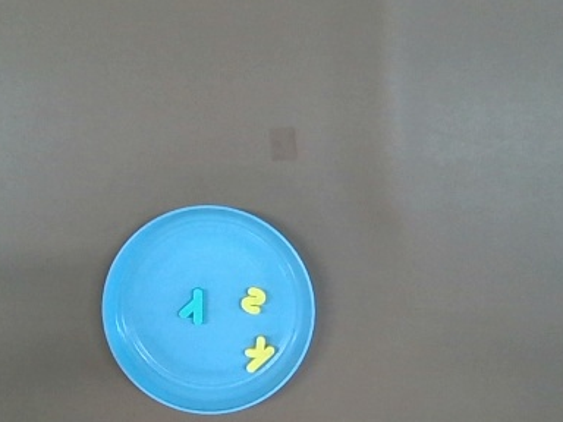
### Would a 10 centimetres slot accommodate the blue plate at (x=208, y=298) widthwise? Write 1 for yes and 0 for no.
0

